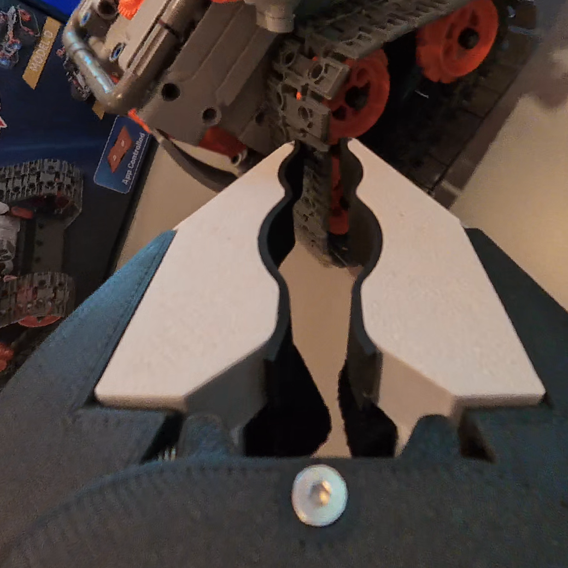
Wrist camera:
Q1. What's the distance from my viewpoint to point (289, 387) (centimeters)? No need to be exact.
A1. 21cm

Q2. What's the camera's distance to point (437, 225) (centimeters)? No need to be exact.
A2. 9cm

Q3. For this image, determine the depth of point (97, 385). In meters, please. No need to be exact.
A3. 0.07m

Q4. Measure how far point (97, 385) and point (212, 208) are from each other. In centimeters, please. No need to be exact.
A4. 4cm

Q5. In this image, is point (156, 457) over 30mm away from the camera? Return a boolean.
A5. true

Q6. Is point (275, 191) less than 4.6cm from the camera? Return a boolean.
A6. false

